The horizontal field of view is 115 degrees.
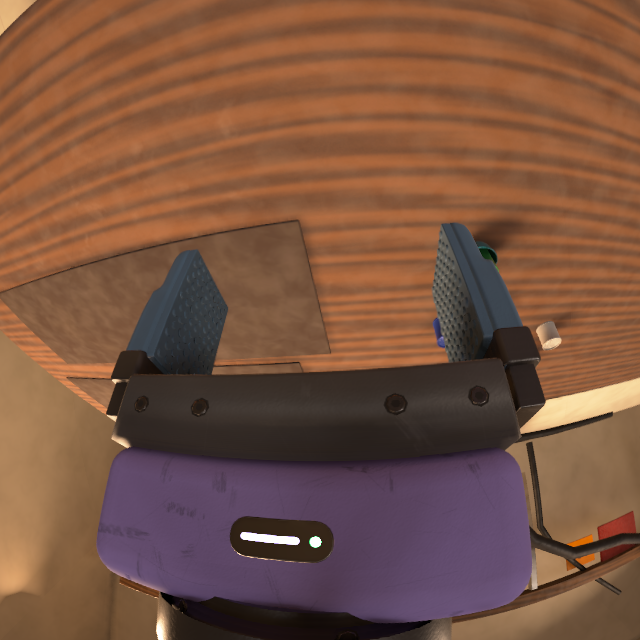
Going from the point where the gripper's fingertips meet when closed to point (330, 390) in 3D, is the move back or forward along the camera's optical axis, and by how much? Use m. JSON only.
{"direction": "back", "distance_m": 0.064}

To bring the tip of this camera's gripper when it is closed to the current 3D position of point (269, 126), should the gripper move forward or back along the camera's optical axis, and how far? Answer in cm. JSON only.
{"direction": "forward", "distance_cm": 21.3}

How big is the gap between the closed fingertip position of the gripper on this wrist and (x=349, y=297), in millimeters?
461

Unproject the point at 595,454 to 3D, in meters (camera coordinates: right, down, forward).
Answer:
(2.178, 1.063, 1.705)

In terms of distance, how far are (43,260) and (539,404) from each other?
798 millimetres

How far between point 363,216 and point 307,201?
0.085m

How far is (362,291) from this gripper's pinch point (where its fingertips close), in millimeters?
451

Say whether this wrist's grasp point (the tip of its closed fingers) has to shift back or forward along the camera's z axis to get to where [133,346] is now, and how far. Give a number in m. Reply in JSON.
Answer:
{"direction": "back", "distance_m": 0.038}

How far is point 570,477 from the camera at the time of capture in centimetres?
167.3

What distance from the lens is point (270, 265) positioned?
20.46 inches

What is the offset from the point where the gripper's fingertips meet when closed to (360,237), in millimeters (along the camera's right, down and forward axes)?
(62, -106, 350)

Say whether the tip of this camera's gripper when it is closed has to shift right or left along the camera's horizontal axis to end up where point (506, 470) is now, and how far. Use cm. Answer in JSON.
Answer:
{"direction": "right", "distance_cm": 3.5}

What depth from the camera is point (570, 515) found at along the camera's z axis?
4.918ft

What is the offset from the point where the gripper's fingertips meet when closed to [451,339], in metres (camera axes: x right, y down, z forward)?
(0.047, 0.028, -0.021)

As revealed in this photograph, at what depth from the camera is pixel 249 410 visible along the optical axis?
0.066 m

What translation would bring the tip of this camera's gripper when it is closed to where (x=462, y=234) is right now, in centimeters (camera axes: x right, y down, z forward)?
(5.0, -0.9, -2.8)

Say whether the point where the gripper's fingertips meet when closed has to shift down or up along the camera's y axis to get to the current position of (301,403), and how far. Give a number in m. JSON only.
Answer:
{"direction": "down", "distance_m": 0.038}

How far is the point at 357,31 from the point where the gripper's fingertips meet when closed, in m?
0.318

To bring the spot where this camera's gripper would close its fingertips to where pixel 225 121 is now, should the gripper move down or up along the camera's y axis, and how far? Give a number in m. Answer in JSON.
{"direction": "up", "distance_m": 0.227}

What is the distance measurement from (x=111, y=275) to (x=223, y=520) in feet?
2.087
